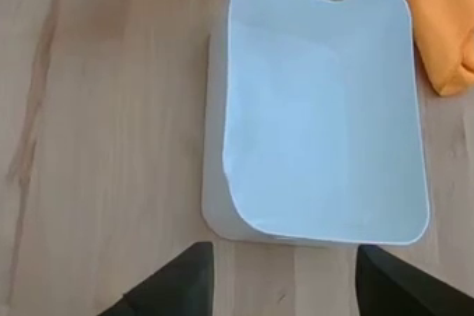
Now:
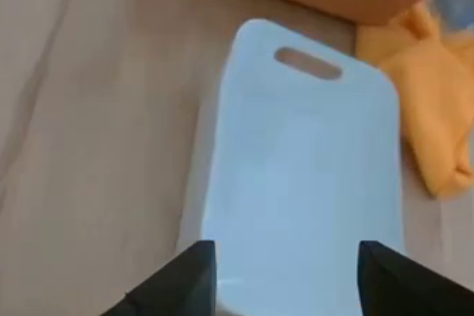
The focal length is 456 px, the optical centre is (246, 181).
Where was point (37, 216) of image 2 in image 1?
[67, 164]
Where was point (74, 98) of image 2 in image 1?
[86, 48]
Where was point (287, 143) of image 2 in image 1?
[301, 72]
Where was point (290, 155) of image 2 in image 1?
[305, 84]
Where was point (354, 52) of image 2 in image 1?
out of view
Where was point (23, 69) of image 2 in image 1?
[33, 24]
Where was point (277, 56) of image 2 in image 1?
out of view
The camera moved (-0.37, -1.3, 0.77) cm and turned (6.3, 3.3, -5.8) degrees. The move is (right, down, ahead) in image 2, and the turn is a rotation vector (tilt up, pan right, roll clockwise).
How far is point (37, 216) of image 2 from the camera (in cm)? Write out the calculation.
In image 1: (67, 164)
Lens distortion: small
Without the rotation = (67, 164) rotated by (-6.3, -3.3, 5.8) degrees = (36, 195)
Disparity in y = 195 − 216 = -21 px
Pixels from centre = 195 − 181 = 14 px
Depth = (focal length × move down − pixels from centre × move ahead) / disparity = (456 × (-1.3) − 14 × 0.77) / (-21) = (-592.8 − 10.78) / (-21) = -603.58 / (-21) = 28.7 cm
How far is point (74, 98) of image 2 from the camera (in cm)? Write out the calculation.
In image 1: (86, 48)
Lens distortion: small
Without the rotation = (86, 48) rotated by (-6.3, -3.3, 5.8) degrees = (73, 82)
Disparity in y = 82 − 98 = -16 px
Pixels from centre = 82 − 181 = -99 px
Depth = (focal length × move down − pixels from centre × move ahead) / disparity = (456 × (-1.3) − (-99) × 0.77) / (-16) = (-592.8 − (-76.23)) / (-16) = -516.57 / (-16) = 32.3 cm
